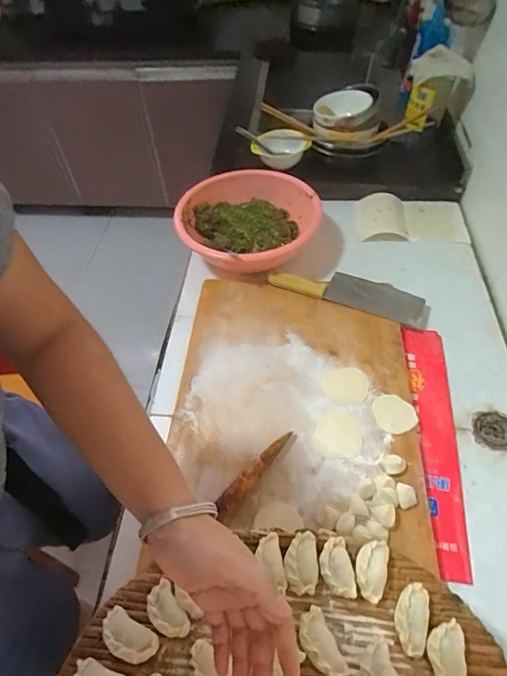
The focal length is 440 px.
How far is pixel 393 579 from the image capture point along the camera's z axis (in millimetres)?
440

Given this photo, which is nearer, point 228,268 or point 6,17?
point 228,268

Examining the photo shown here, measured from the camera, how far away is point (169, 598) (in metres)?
0.425

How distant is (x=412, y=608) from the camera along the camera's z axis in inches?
16.15

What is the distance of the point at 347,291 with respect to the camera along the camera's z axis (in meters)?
0.822

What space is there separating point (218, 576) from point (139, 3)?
2.348m

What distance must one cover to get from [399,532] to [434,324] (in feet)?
1.361

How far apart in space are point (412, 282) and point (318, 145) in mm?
406

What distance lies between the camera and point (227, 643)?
1.122ft

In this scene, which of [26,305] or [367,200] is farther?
[367,200]

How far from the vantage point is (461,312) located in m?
0.822

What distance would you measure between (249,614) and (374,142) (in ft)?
3.177

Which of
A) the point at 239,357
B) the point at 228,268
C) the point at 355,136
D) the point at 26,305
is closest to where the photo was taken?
the point at 26,305

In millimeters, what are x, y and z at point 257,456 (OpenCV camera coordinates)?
(6, 169, 619)

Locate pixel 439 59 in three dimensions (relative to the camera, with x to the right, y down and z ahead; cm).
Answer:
(39.7, -59.4, 92.8)

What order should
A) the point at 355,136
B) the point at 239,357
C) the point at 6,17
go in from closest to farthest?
the point at 239,357 < the point at 355,136 < the point at 6,17

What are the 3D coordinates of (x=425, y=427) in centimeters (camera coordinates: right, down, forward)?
(26.2, 13.7, 66.4)

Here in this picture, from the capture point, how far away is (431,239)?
0.942 meters

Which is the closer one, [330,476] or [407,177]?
[330,476]

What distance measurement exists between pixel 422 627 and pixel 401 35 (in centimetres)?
142.4

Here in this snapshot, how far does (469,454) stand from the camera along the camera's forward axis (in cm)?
64.7

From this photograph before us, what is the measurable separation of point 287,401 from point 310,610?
317 millimetres

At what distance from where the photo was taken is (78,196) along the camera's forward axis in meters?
2.231
